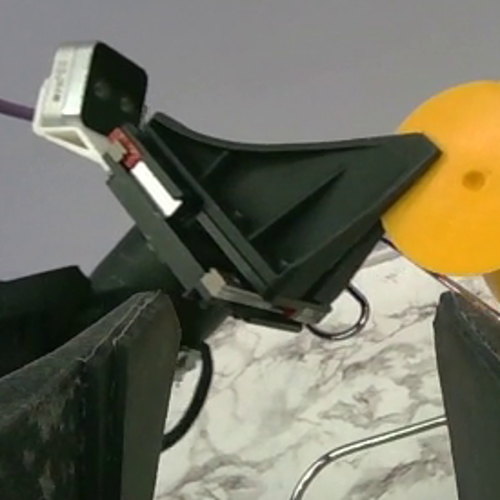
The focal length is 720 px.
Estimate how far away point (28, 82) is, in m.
0.62
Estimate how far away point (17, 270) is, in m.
0.85
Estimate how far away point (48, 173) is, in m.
0.72
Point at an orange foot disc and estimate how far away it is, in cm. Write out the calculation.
Position in the image: (495, 191)
Edges: (465, 275), (497, 81)
Apparent size = √((497 − 465)² + (275 − 81)²) = 197 px
Actual size ≈ 7.3 cm
Depth = focal length × actual size ÷ apparent size = 720 × 7.3 ÷ 197 = 26.7 cm
